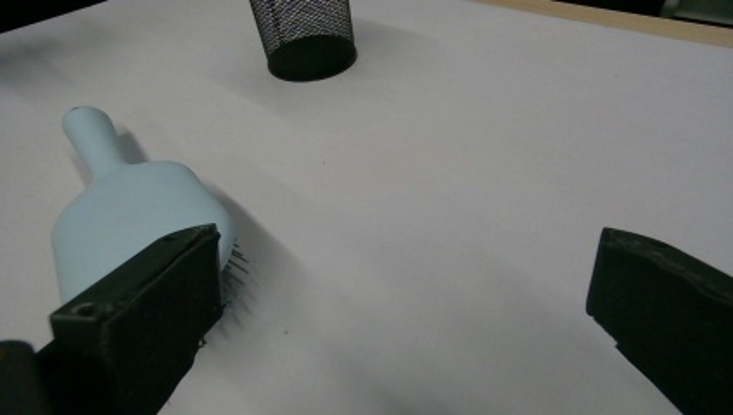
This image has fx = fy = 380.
[request] Next: the spot at (213, 135) or the spot at (676, 234), which is closer to the camera? Use a full sentence.
[reply] Measured from the camera, the closer of the spot at (213, 135) and the spot at (676, 234) is the spot at (676, 234).
[request] Next: the spot at (274, 54) or the spot at (239, 393), which is closer to the camera? Use a full sentence.
[reply] Measured from the camera, the closer of the spot at (274, 54) and the spot at (239, 393) is the spot at (239, 393).
[request] Next: the spot at (431, 153) or the spot at (305, 291), which is closer to the camera? Use a full sentence.
[reply] Measured from the camera, the closer of the spot at (431, 153) and the spot at (305, 291) is the spot at (305, 291).
